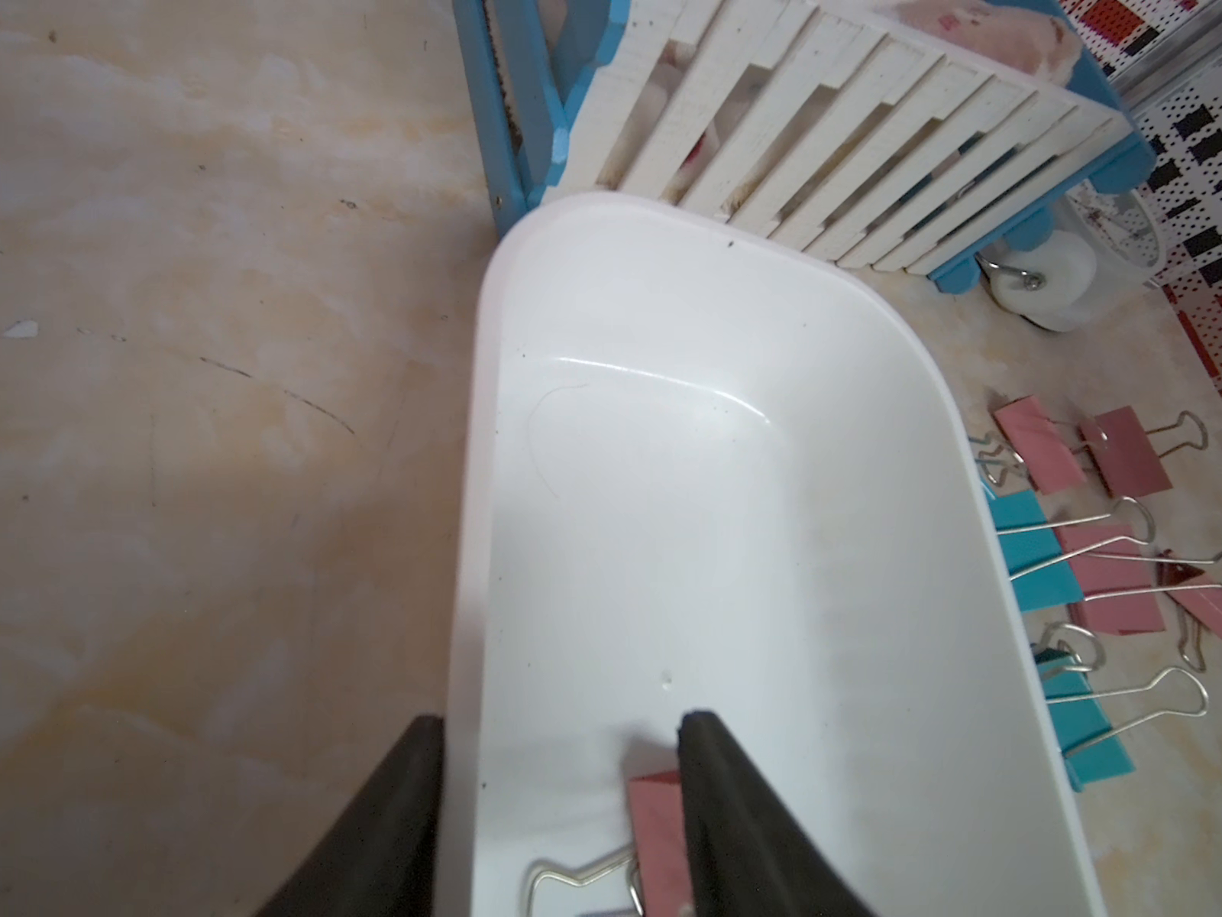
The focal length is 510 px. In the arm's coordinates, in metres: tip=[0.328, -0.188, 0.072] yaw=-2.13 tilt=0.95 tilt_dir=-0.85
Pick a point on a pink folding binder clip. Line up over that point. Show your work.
Pink folding binder clip: pixel (1028, 428)
Where the gripper would land: (478, 730)
Offset right in the picture ≈ 0.306 m
Offset up in the picture ≈ 0.137 m
Picture right, in the arm's axes = (cos(yaw), sin(yaw)) = (cos(-2.13), sin(-2.13)) = (-0.531, -0.848)
Picture up, in the arm's axes = (-sin(yaw), cos(yaw)) = (0.848, -0.531)
Move = offset right × picture right + offset up × picture up = 0.306 × (-0.531, -0.848) + 0.137 × (0.848, -0.531) = (-0.046, -0.332) m
New position = tip + move = (0.328, -0.188) + (-0.046, -0.332) = (0.282, -0.520) m
Length of the move = √((-0.046)² + (-0.332)²) = 0.335 m
Already lined up (within 0.02 m)? 0.335 ≥ 0.02, so no
